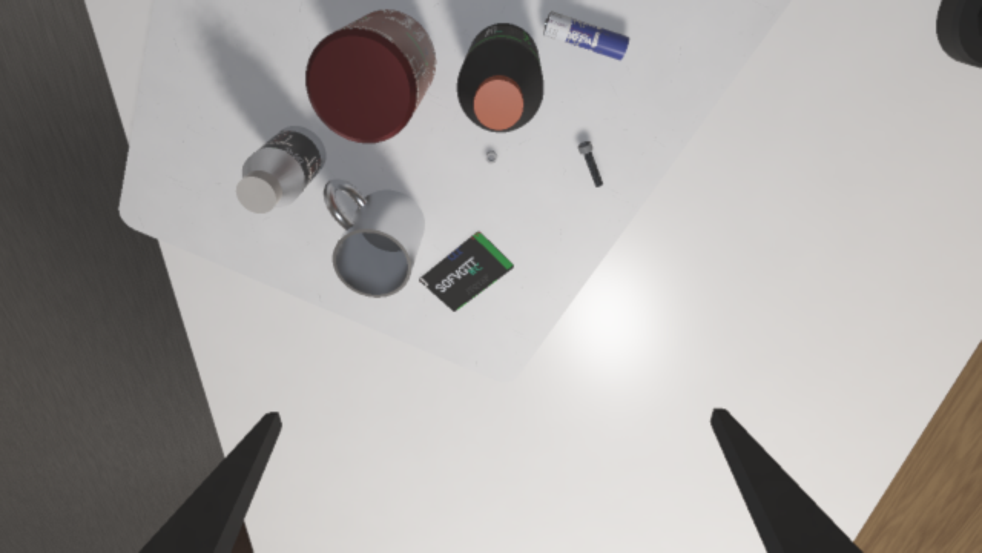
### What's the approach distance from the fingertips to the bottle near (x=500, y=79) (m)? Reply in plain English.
In the pointing direction, the distance still to close between the jaws and the bottle near (x=500, y=79) is 0.259 m.

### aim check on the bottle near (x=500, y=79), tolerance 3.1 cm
Yes

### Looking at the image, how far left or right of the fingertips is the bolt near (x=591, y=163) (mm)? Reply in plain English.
Laterally, the bolt near (x=591, y=163) lies away from the gripper tips by 87 mm right.

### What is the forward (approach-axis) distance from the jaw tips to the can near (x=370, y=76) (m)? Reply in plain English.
In the gripper's forward direction, the gap from the tips to the can near (x=370, y=76) measures 0.285 m.

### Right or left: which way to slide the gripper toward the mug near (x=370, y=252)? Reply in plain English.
Relative to the gripper, the mug near (x=370, y=252) is on the left.

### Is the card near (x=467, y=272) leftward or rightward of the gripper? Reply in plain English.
Measured against the claw, the card near (x=467, y=272) lies left.

